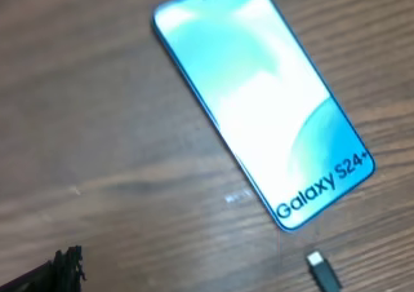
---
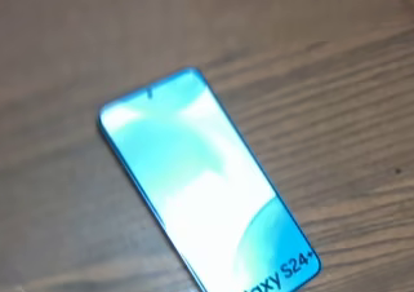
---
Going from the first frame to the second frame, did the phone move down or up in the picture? down
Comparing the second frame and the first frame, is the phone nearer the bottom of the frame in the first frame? no
